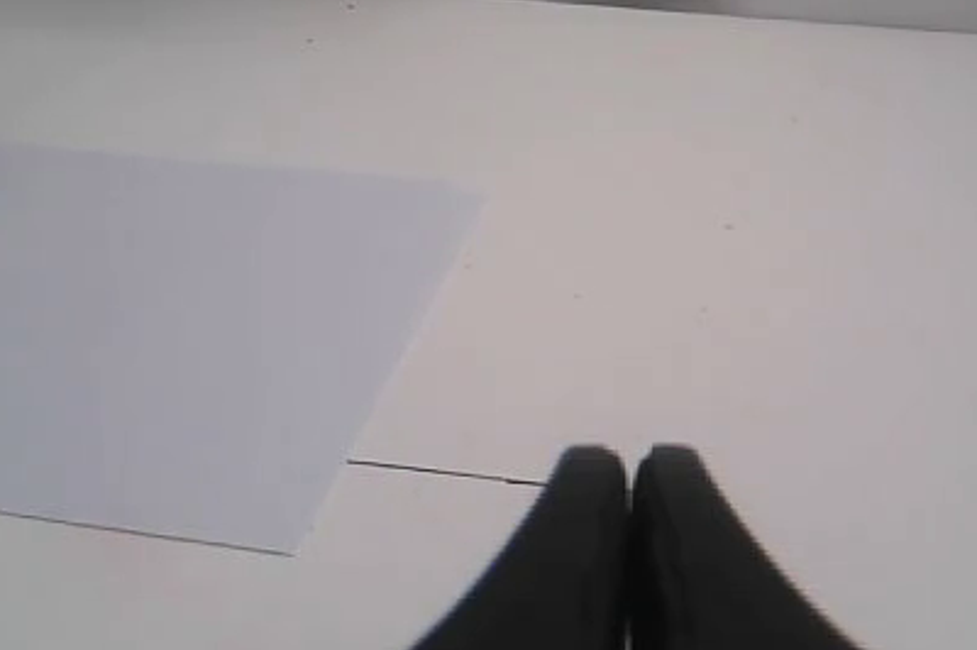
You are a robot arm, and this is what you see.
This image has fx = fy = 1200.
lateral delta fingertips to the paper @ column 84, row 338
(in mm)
Something like 183 mm to the left.

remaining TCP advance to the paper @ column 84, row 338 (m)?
The paper @ column 84, row 338: 0.290 m.

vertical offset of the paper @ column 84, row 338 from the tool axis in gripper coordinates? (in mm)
Go 102 mm down.

